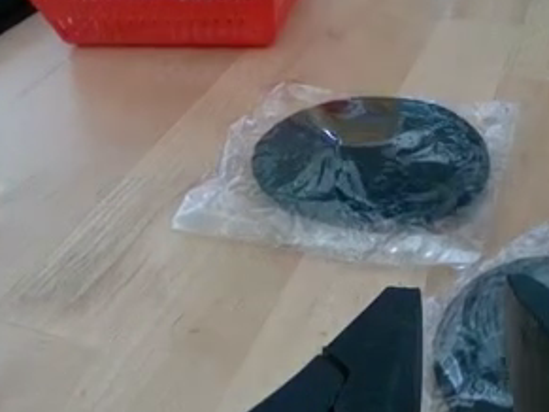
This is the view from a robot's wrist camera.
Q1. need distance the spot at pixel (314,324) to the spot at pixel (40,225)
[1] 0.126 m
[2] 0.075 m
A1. [1] 0.126 m

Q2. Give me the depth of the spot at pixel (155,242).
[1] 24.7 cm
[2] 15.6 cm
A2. [1] 24.7 cm

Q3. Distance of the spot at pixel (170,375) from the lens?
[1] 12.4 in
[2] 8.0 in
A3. [2] 8.0 in

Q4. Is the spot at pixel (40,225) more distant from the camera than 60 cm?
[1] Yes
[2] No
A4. [2] No

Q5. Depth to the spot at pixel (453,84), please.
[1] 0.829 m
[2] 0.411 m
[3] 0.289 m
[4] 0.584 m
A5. [3] 0.289 m

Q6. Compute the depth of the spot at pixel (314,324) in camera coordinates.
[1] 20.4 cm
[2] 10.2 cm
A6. [1] 20.4 cm

